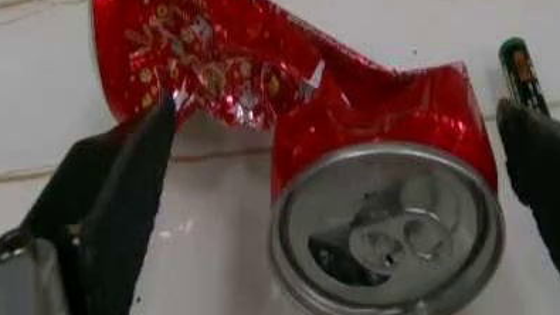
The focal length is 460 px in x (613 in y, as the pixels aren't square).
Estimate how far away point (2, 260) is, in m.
0.075
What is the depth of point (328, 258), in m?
0.115
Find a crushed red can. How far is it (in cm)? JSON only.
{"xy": [384, 168], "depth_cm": 10.1}
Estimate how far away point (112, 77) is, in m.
0.133
